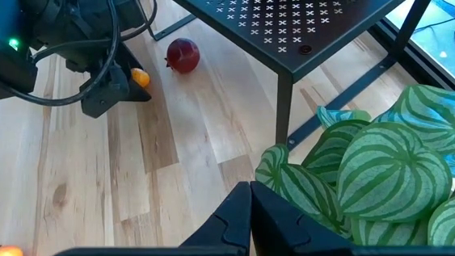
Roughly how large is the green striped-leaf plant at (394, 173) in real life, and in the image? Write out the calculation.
True span ≈ 5.7 cm
Endpoints: (391, 222), (399, 123)
Span in the image = √((399 − 391)² + (222 − 123)²) = 99 px
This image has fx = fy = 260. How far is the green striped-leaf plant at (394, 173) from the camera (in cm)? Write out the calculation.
Distance = focal length × true span / span in the image = 260 × 5.7 / 99 = 15.0 cm
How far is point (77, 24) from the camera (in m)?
0.26
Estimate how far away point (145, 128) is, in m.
0.36
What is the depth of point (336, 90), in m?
0.35
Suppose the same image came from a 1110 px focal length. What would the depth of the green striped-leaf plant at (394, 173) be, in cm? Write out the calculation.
Distance = focal length × true span / span in the image = 1110 × 5.7 / 99 = 63.9 cm
